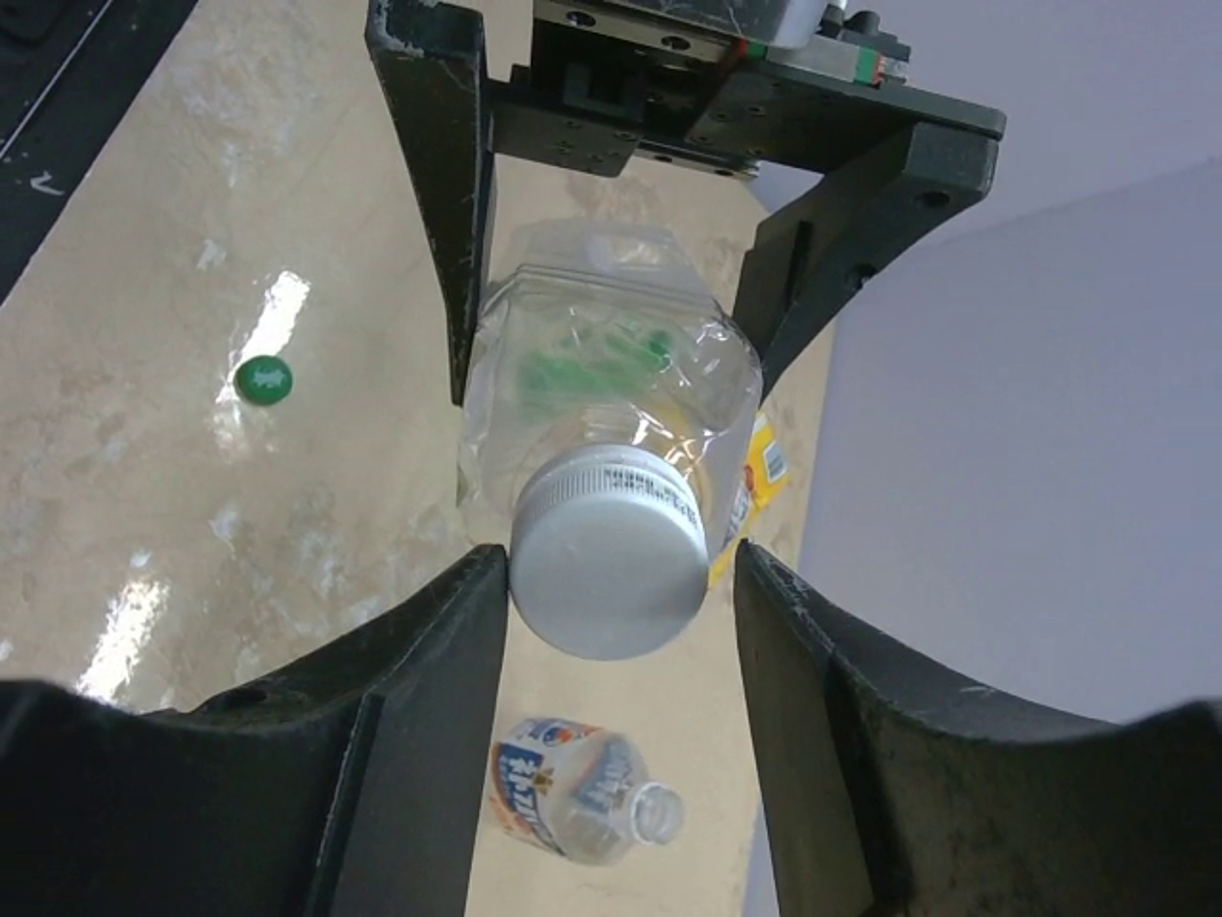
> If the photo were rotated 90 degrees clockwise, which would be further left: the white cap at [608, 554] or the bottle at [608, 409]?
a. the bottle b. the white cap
b. the white cap
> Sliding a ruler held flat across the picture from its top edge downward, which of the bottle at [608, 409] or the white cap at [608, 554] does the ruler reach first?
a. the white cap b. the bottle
b. the bottle
